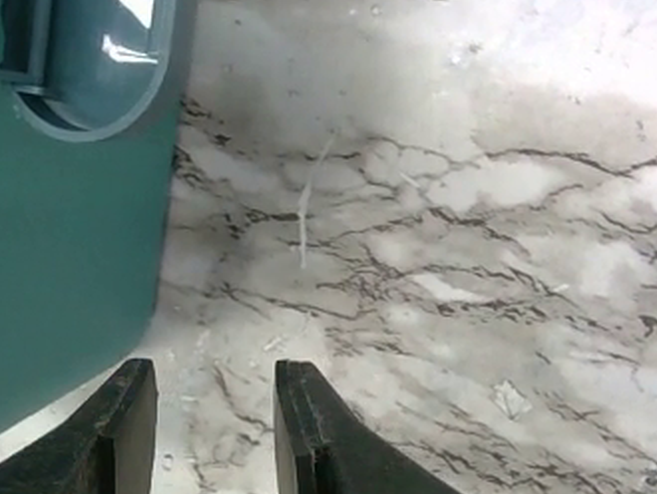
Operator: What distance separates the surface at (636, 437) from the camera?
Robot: Roughly 222 mm
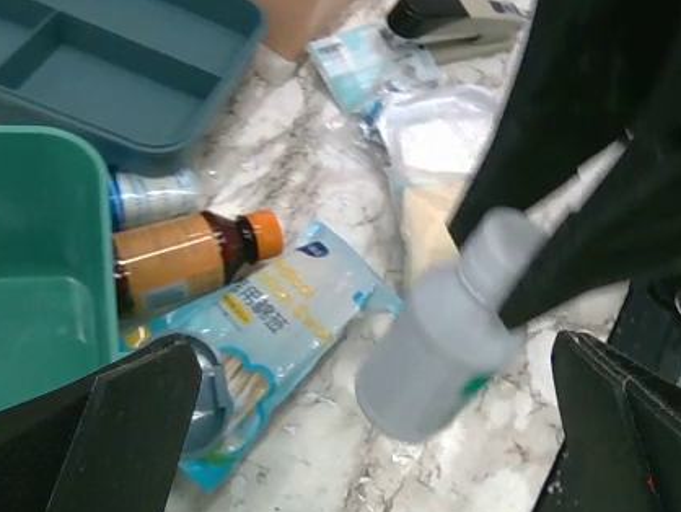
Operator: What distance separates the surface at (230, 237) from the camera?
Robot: Roughly 357 mm
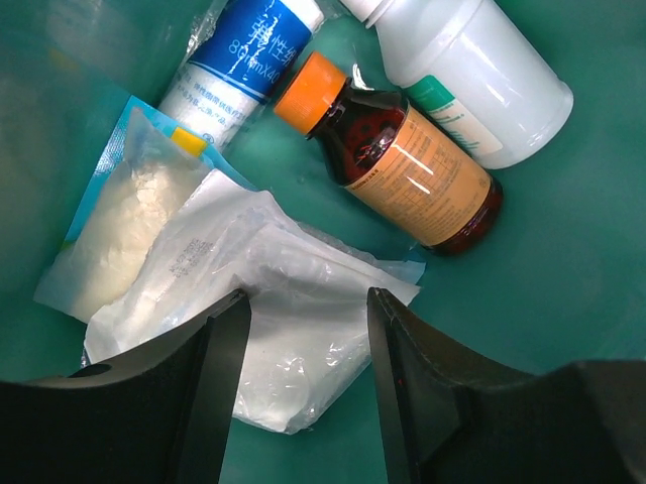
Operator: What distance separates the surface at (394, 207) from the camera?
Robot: Roughly 162 mm
